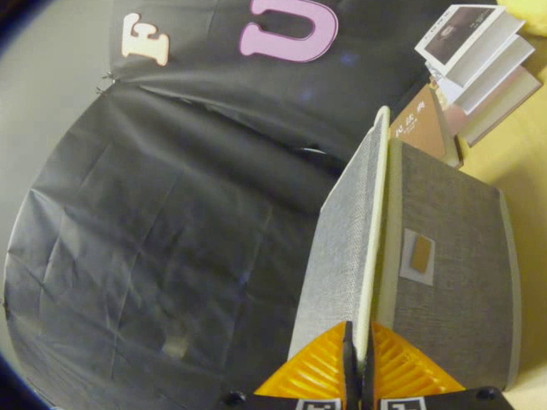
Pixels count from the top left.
pixel 313,65 depth: 77.7 centimetres.
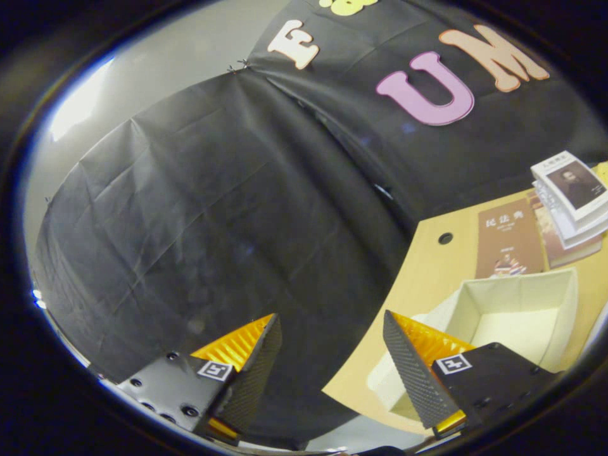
pixel 398,201 depth: 87.1 centimetres.
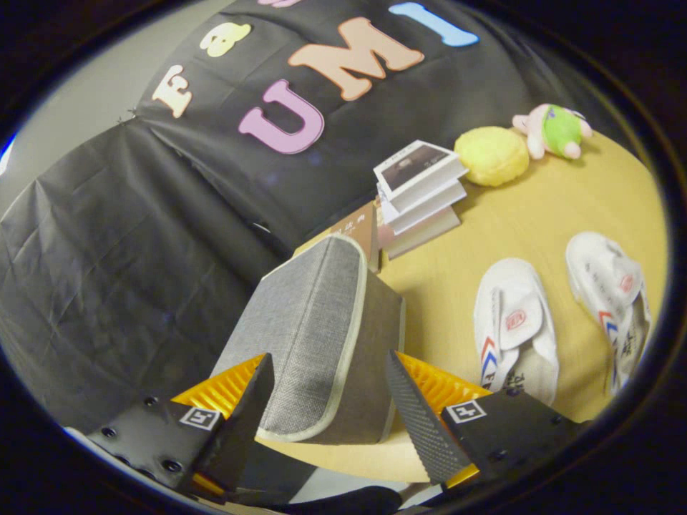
pixel 451,388 depth: 9.0 centimetres.
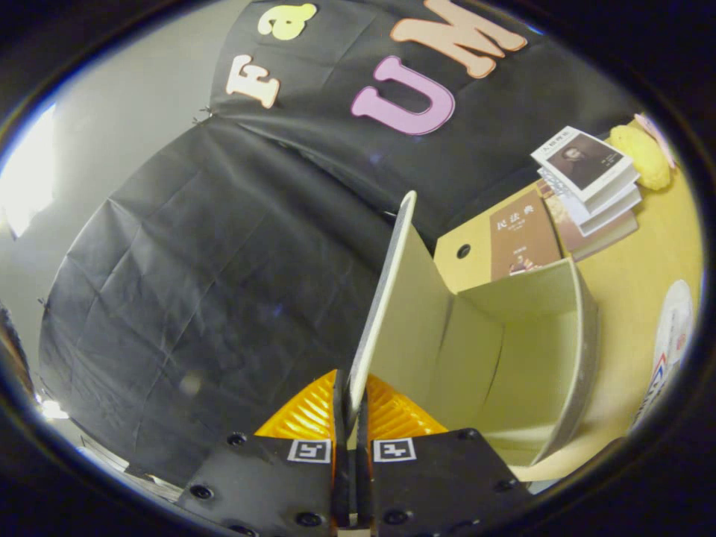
pixel 355,142 depth: 82.3 centimetres.
